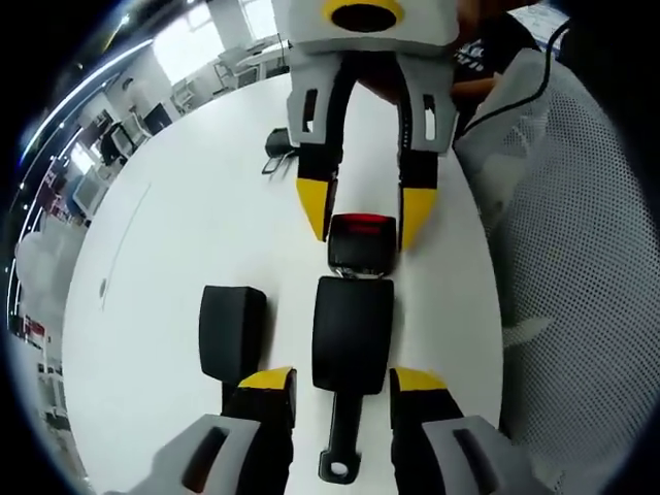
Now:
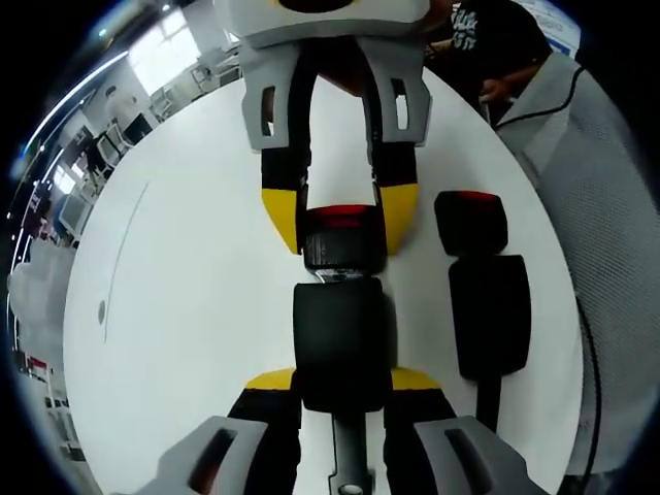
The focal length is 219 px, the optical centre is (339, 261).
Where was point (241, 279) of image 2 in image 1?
[192, 274]
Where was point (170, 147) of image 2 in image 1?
[172, 153]
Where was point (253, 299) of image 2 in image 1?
[195, 289]
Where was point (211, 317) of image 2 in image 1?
[171, 298]
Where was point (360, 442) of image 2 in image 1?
moved
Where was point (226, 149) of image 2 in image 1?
[207, 164]
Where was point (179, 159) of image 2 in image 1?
[175, 167]
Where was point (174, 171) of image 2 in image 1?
[169, 178]
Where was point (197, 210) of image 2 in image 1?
[177, 217]
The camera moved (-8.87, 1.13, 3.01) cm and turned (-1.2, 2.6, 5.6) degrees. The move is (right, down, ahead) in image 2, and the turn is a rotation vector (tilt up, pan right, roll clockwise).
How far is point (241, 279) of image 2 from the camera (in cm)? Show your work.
Match in image 1: (192, 274)
Lens distortion: too large to triangulate
Depth: about 16.1 cm
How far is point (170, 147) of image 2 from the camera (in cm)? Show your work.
Match in image 1: (172, 153)
Lens distortion: too large to triangulate
Depth: about 31.0 cm
